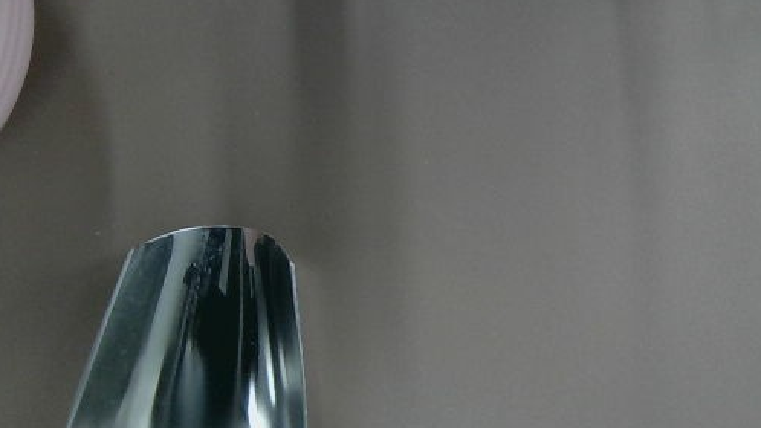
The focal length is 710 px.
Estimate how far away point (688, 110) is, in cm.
32.7
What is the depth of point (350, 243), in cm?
32.0
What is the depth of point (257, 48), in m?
0.32
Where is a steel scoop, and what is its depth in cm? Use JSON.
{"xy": [184, 408], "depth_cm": 28.4}
